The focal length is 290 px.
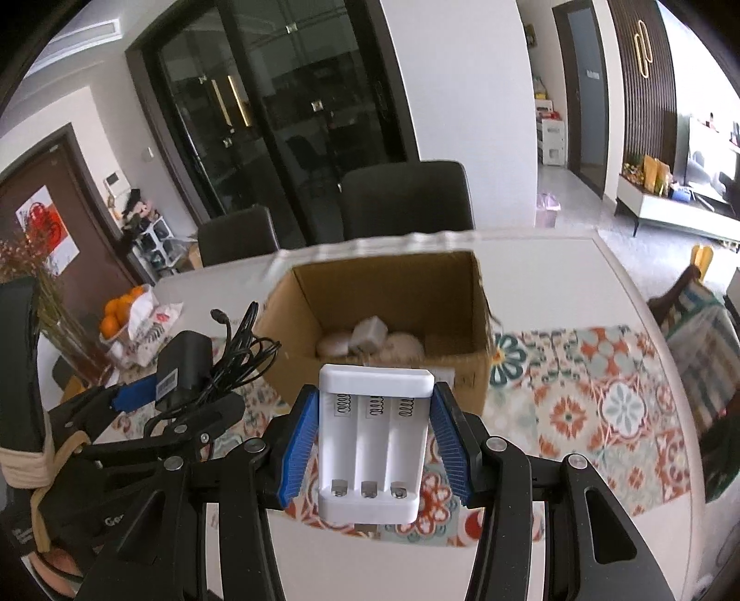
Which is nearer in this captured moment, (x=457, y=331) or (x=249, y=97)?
(x=457, y=331)

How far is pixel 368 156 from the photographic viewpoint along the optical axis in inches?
53.40

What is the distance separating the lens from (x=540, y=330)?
379 mm

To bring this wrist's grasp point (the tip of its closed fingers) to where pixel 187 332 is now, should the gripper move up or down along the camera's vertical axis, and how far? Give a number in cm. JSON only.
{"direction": "up", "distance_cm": 2.8}

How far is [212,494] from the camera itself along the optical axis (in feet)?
0.20

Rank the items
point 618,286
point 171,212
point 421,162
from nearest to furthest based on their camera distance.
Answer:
1. point 618,286
2. point 421,162
3. point 171,212

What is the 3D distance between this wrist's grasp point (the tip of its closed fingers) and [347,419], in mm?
19

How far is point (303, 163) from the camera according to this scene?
4.690 ft

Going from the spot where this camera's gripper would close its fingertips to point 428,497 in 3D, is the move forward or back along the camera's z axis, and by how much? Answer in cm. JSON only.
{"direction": "forward", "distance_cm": 13.9}

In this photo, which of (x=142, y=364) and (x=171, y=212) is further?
(x=171, y=212)

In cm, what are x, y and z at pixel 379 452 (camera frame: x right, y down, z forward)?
(0.2, 5.8, 11.4)

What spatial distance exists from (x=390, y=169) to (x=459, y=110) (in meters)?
0.69

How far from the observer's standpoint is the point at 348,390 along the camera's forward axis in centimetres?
11.3

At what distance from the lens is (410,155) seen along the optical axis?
1.22m

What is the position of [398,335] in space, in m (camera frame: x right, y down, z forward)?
(0.033, 0.023, 0.392)

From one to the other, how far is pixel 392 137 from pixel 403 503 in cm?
152.2

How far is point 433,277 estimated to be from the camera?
1.090ft

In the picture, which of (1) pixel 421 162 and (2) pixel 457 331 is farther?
(1) pixel 421 162

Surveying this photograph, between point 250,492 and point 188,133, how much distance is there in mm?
2165

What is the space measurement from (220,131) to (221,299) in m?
1.43

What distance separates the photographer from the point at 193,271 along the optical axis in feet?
2.75

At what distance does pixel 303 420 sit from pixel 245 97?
1.81 meters

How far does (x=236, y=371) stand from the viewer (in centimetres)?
14.4

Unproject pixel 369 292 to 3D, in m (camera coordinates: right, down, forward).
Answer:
(-0.007, -0.033, 0.368)

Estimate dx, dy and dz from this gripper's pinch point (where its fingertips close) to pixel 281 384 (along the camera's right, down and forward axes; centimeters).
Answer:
(-10.0, 3.4, 15.9)

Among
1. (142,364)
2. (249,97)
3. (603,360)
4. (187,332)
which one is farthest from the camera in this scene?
(249,97)

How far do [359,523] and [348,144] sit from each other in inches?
62.74
